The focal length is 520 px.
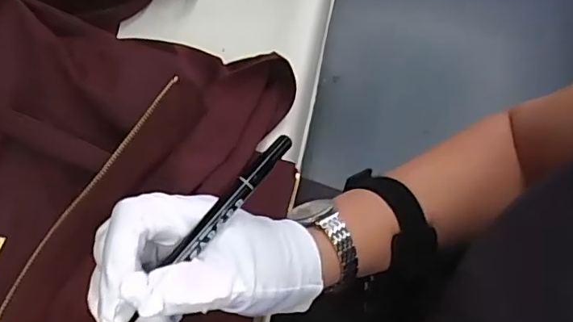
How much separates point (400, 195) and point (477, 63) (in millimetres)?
1641

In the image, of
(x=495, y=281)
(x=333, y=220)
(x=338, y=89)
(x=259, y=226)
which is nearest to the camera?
(x=495, y=281)

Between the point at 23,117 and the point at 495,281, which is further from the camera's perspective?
the point at 23,117

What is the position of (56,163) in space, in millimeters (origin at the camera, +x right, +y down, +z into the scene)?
(-153, 2, 338)

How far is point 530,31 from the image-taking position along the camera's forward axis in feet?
5.93

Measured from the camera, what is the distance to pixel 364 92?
6.049 feet

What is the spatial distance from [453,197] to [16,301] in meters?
0.28

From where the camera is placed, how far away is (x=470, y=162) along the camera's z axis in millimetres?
372

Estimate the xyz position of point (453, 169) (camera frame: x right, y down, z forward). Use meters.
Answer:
(0.116, 0.006, 0.372)

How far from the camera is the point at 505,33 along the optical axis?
179.9cm

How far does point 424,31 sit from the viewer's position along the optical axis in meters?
1.81

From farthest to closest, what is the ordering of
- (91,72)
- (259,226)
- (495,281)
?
(91,72)
(259,226)
(495,281)

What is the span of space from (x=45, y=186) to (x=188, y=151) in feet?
0.32

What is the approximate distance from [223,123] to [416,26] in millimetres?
1563

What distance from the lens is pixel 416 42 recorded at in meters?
1.81

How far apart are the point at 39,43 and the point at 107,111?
0.209 ft

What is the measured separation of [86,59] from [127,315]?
0.660 ft

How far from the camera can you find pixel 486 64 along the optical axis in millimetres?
1860

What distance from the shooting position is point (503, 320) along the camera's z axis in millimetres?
224

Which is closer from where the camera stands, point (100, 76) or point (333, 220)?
point (333, 220)

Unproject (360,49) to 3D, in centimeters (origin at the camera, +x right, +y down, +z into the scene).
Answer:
(24.4, -37.1, 175.1)

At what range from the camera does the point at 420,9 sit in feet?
5.75

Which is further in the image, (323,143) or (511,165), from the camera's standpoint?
(323,143)
